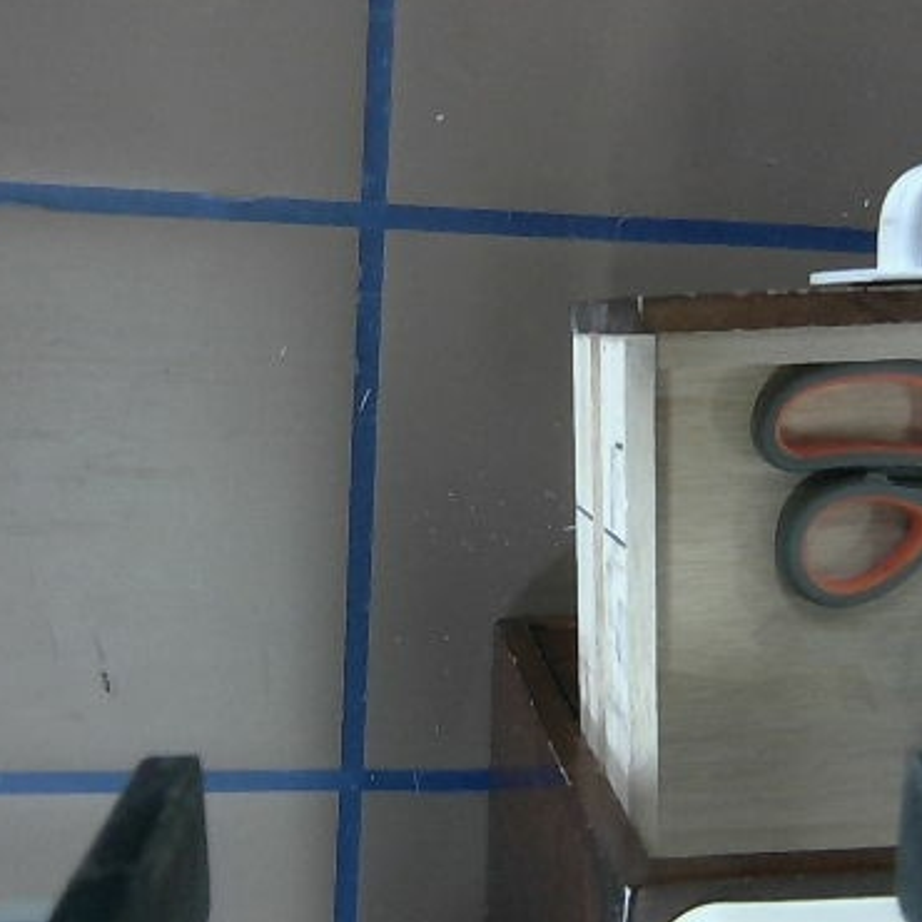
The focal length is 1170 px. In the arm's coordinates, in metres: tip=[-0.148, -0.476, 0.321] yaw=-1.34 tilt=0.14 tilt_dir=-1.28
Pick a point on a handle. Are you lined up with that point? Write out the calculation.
Handle: pixel (855, 534)
Going straight down, the gripper lands at: (405, 426)
Error right in the picture ≈ 0.136 m
Error up in the picture ≈ -0.021 m
Picture right, in the arm's axes = (cos(yaw), sin(yaw)) = (cos(-1.34), sin(-1.34)) = (0.229, -0.973)
Picture up, in the arm's axes = (-sin(yaw), cos(yaw)) = (0.973, 0.229)
Move = error right × picture right + error up × picture up = 0.136 × (0.229, -0.973) + (-0.021) × (0.973, 0.229) = (0.011, -0.137) m
Target = tip + move = (-0.148, -0.476) + (0.011, -0.137) = (-0.137, -0.613) m
Length of the move = √(0.011² + (-0.137)²) = 0.137 m
Lined up (within 0.02 m)? 0.137 ≥ 0.02, so no
